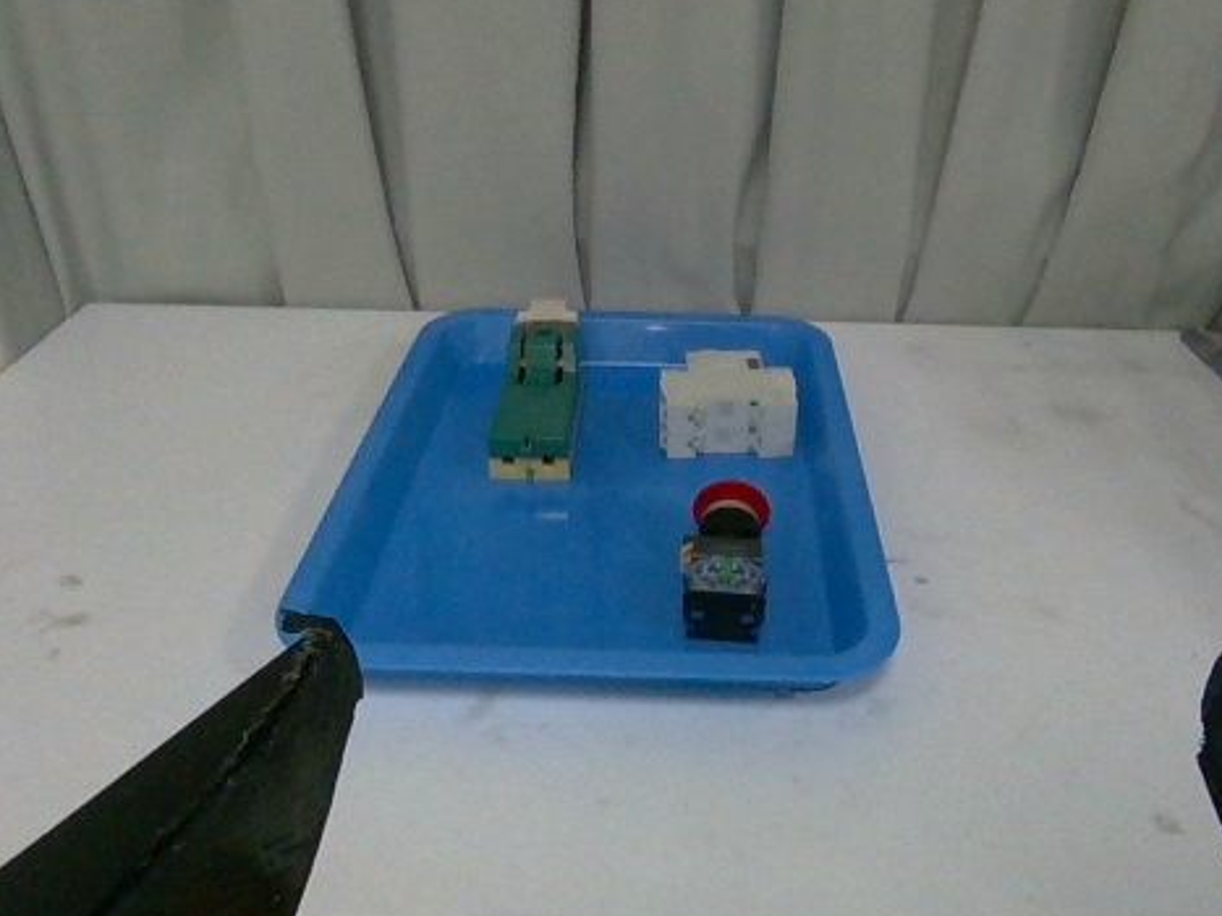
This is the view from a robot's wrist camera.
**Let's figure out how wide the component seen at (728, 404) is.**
7.6 cm

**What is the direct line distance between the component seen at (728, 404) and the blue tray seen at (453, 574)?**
17.7 cm

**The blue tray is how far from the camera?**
50.9 cm

